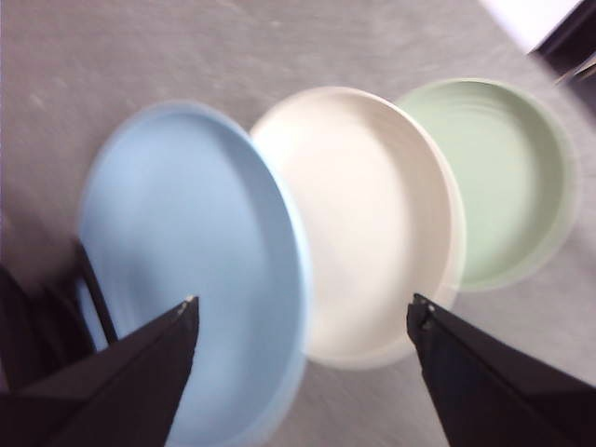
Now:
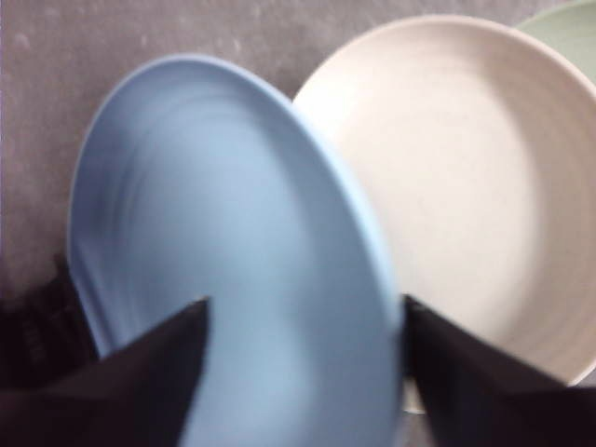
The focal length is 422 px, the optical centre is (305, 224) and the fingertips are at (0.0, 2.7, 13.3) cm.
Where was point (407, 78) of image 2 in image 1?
[322, 129]
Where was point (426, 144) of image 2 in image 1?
[338, 173]
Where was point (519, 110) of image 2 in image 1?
[392, 149]
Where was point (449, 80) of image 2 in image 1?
[349, 130]
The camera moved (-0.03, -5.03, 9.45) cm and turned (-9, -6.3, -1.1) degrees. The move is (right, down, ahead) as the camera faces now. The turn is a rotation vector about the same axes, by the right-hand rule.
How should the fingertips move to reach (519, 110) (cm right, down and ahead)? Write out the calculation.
Same point in image 1: (392, 149)
Lens distortion: small
Without the rotation = (392, 149) rotated by (9, 6.3, 1.1) degrees = (449, 77)
Parallax in x = 449 - 519 = -70 px
Pixels from centre = 449 - 305 = 144 px
Depth = (focal length · move right - pixels from centre · move ahead) / parallax = (422 · (-0.03) - 144 · 9.45) / (-70) = (-12.66 - 1360.8) / (-70) = -1373.46 / (-70) = 19.6 cm
Right of the camera = (x - centre x) · depth / focal length = (519 - 305) · 19.6 / 422 = 9.9 cm
Down from the camera = (y - centre y) · depth / focal length = (110 - 224) · 19.6 / 422 = -5.3 cm
From the fingertips = (right, down, depth) - fingertips = (9.9, -5.3, 19.6) - (0.0, 2.7, 13.3) = (9.9, -8.0, 6.3) cm
Is that point where the fingertips would close? no
